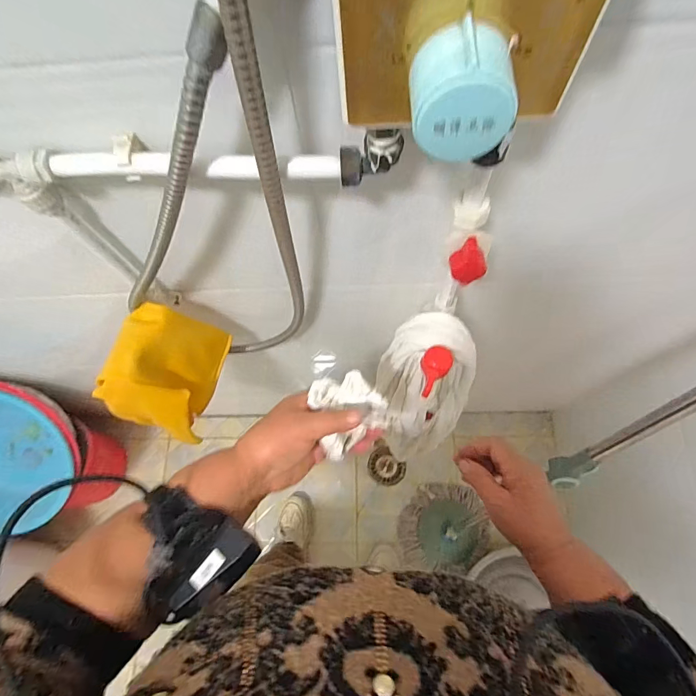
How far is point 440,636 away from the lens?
217 millimetres

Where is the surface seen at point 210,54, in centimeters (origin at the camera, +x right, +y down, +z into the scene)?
(-7.4, -15.8, 22.0)

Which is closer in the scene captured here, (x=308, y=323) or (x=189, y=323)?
(x=189, y=323)

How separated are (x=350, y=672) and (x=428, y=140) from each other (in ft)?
0.873

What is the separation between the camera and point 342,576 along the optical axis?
25.9 cm

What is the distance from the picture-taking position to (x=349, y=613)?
22.9 cm

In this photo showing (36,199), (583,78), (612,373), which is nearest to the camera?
(583,78)

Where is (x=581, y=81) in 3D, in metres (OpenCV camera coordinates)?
(0.156, -0.178, 0.272)

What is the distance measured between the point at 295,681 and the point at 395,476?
1053 millimetres

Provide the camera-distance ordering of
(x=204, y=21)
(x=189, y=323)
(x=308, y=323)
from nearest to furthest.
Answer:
(x=204, y=21) → (x=189, y=323) → (x=308, y=323)

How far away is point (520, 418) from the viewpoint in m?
1.181

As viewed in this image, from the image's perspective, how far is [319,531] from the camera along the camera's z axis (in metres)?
1.148

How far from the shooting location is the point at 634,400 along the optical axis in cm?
81.0

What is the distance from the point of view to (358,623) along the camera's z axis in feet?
0.732

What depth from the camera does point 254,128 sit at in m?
0.245

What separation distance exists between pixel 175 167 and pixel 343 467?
1.062 metres

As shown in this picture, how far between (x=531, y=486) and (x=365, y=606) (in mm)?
211

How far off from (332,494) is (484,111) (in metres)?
1.143

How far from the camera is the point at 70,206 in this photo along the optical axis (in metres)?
0.375

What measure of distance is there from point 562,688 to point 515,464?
0.204 meters

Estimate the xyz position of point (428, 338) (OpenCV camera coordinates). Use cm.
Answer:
(9.0, -1.0, 45.6)

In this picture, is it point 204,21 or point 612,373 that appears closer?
point 204,21

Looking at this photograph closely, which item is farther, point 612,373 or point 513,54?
point 612,373
